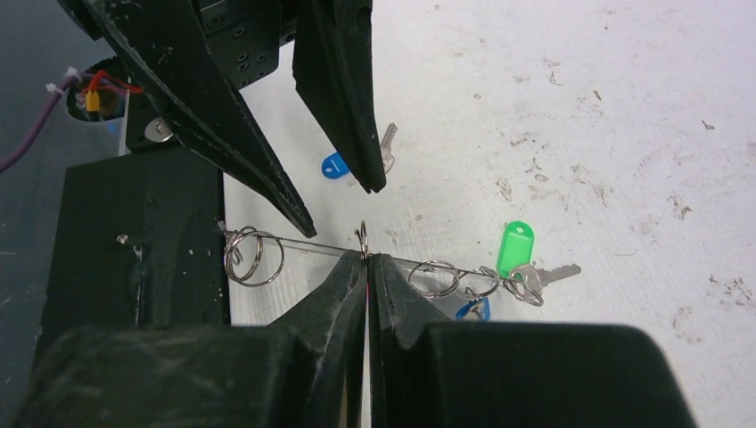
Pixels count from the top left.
the green-tagged key located at x=515, y=251 span across: 2.2 centimetres
the green-tagged key located at x=515, y=251 z-depth: 28.5 centimetres
camera range to the blue-tagged key located at x=334, y=168: 32.8 centimetres
